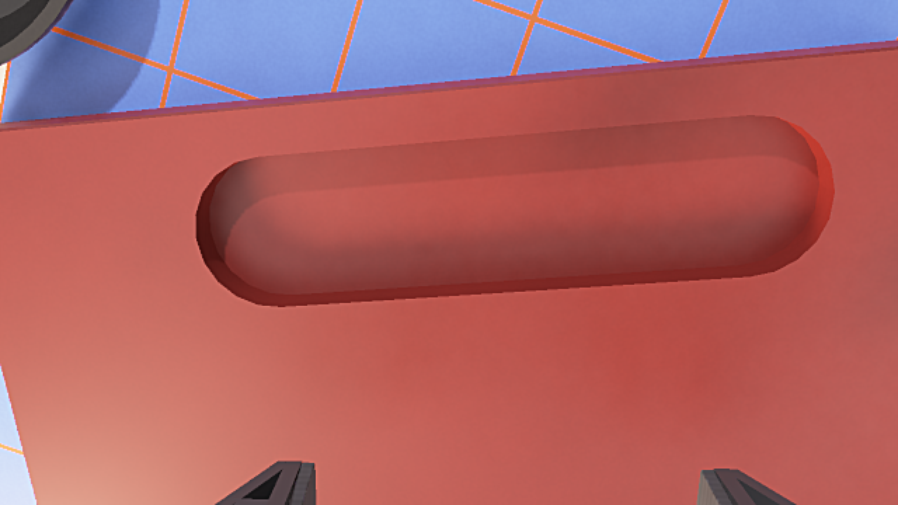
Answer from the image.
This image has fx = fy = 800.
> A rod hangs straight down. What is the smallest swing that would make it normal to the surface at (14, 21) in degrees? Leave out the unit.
39
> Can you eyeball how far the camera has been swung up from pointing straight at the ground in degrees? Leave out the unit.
16
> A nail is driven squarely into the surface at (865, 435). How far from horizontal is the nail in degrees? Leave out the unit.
90
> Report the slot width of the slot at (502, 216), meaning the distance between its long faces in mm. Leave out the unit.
28
